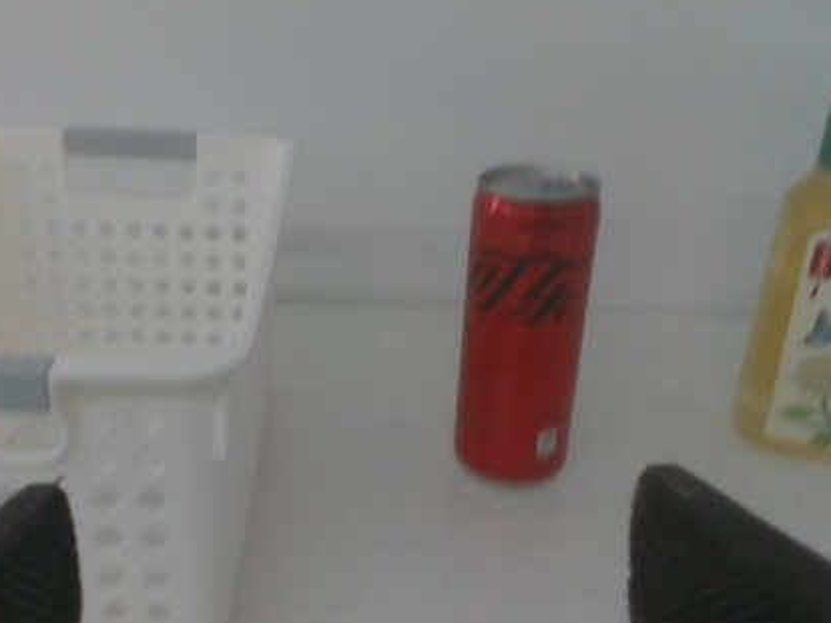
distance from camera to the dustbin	52 cm
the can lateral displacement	right 9 cm
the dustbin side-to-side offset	left 11 cm
